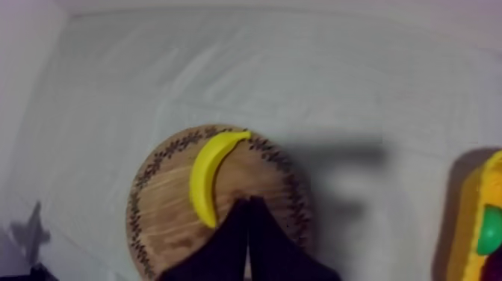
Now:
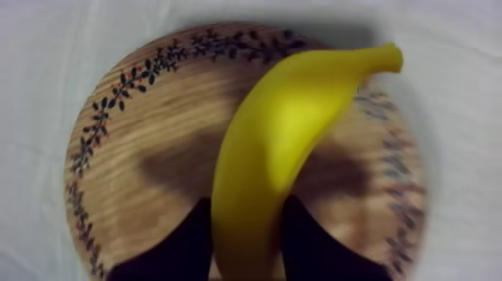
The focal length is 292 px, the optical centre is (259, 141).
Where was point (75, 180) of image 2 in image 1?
[137, 191]
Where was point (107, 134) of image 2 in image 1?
[159, 169]
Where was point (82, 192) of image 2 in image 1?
[139, 198]
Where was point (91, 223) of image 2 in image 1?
[139, 216]
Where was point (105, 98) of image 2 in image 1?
[162, 152]
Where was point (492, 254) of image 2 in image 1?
[377, 263]
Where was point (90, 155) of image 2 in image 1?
[148, 179]
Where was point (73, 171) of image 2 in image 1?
[136, 186]
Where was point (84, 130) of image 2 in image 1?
[148, 166]
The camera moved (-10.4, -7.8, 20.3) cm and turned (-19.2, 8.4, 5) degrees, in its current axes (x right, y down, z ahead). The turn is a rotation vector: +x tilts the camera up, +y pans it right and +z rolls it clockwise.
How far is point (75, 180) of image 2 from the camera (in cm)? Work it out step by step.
In image 1: (137, 191)
Lens distortion: too large to triangulate
Depth by eye ≈ 21.8 cm
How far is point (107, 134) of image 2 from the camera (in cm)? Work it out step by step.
In image 1: (159, 169)
Lens distortion: too large to triangulate
Depth by eye ≈ 21.0 cm
